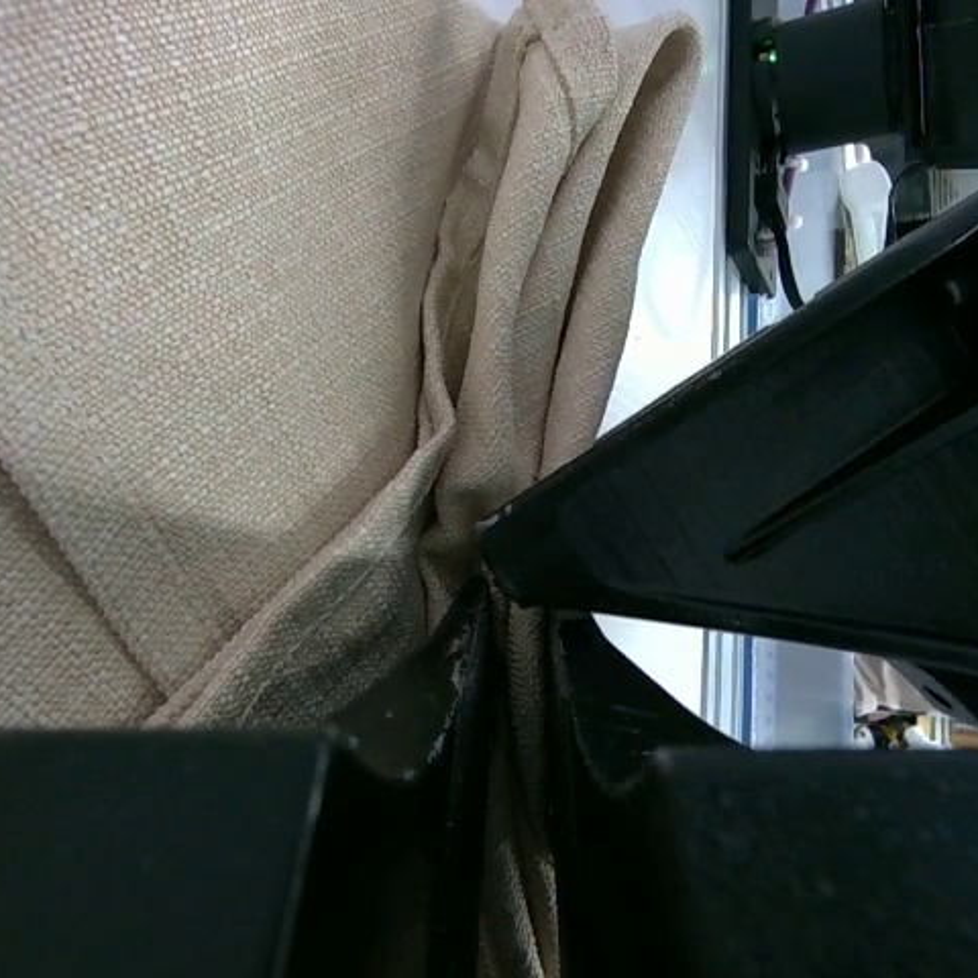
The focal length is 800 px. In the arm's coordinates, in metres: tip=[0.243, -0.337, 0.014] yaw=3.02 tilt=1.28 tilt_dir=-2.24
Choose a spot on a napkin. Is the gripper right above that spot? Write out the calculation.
Napkin: pixel (166, 263)
Going straight down, the gripper lands at: (513, 592)
Gap right in the picture ≈ -0.069 m
Gap up in the picture ≈ 0.043 m
Picture right, in the arm's axes = (cos(yaw), sin(yaw)) = (cos(3.02), sin(3.02)) = (-0.993, 0.121)
Picture up, in the arm's axes = (-sin(yaw), cos(yaw)) = (-0.121, -0.993)
Move = gap right × picture right + gap up × picture up = -0.069 × (-0.993, 0.121) + 0.043 × (-0.121, -0.993) = (0.063, -0.051) m
Target = tip + move = (0.243, -0.337) + (0.063, -0.051) = (0.306, -0.388) m
Distance to move = √(0.063² + (-0.051)²) = 0.081 m
Lined up (within 0.02 m)? 0.081 ≥ 0.02, so no
